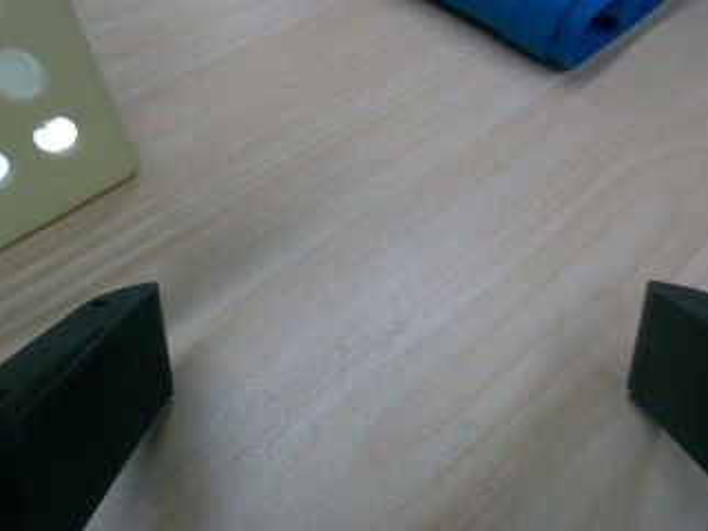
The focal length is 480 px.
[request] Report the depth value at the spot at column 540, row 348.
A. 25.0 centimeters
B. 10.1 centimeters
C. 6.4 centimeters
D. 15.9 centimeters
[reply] B
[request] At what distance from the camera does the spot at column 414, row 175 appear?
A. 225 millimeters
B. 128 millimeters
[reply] B
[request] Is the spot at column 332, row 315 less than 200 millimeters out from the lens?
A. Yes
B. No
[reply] A
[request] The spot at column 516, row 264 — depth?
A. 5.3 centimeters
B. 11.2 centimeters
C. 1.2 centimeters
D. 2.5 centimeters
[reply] B
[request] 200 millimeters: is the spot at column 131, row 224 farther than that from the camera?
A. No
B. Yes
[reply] A
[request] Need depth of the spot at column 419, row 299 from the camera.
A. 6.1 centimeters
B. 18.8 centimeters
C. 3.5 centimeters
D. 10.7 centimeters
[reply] D
